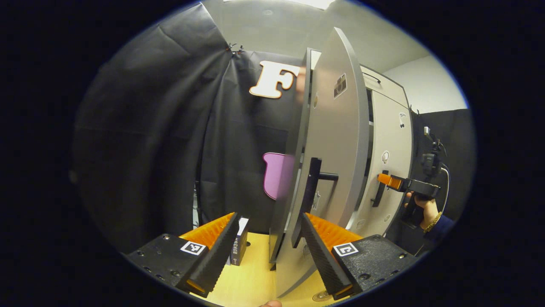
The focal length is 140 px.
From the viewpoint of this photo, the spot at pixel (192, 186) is 20.5 inches away.
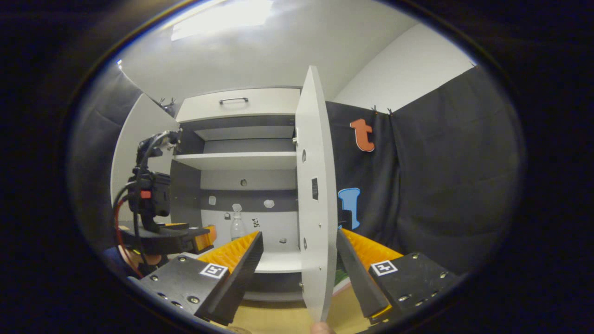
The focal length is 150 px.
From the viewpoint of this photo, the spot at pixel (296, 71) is 64.1 inches away.
